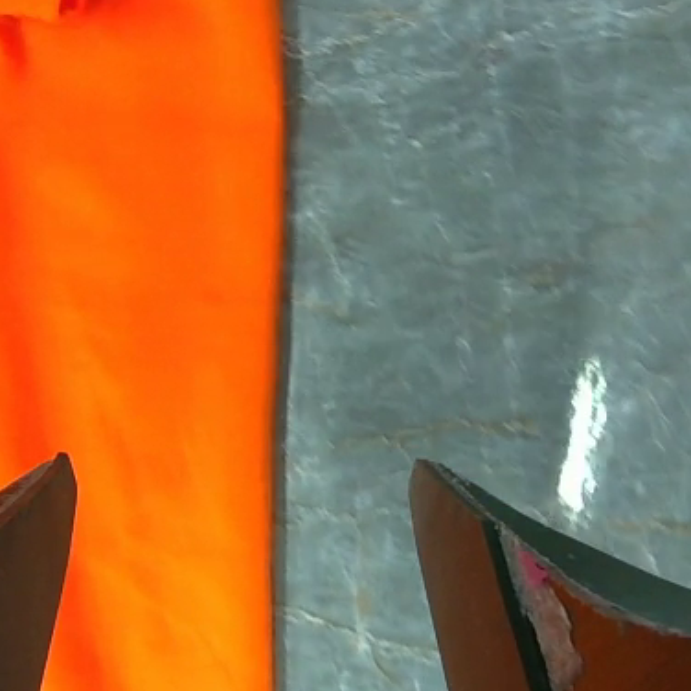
fingers to the orange cloth seen at 10,136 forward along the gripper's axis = 13 cm
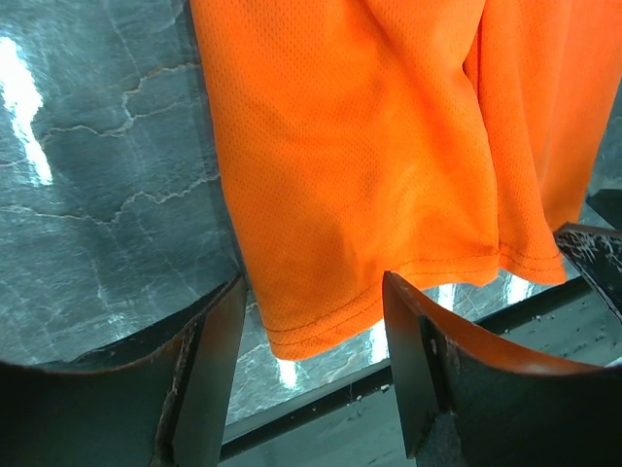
fingers to the orange cloth seen at 415,140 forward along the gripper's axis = 5 cm
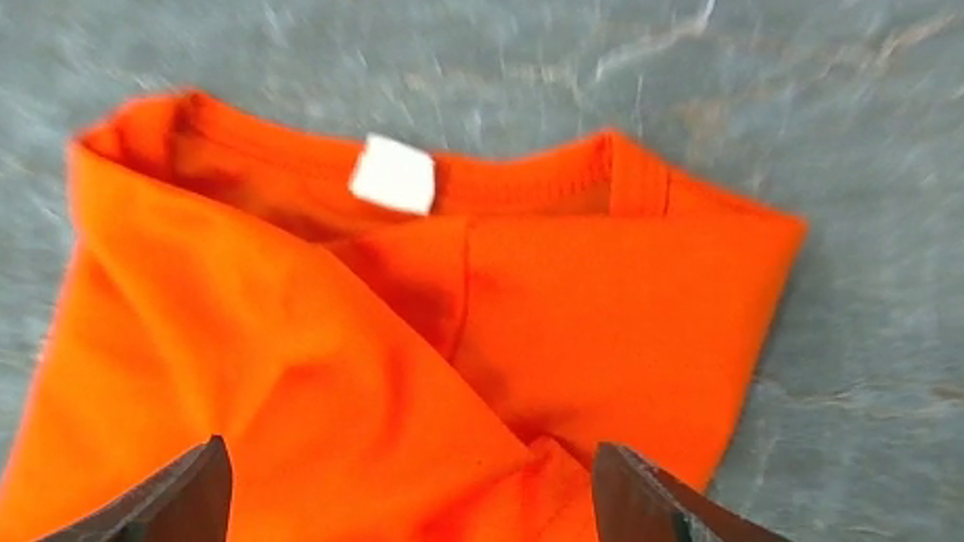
fingers to the orange cloth seen at 412,381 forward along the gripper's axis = 5 cm
